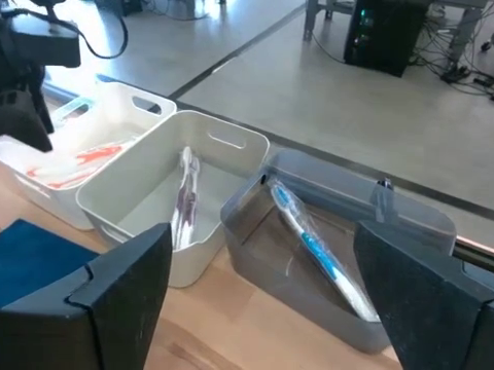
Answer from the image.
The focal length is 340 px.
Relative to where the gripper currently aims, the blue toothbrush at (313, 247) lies 6.6 centimeters right and 13.3 centimeters down.
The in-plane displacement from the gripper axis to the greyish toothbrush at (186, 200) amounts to 7.7 centimeters left and 11.1 centimeters down.
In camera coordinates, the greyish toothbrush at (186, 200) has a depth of 41.1 centimeters.
